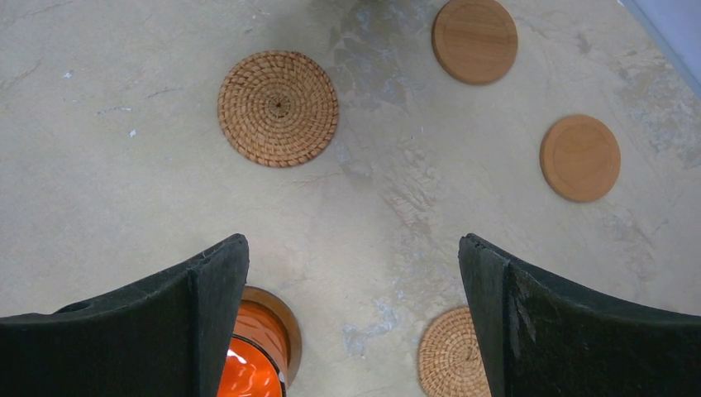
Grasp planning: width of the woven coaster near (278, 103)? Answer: 107mm
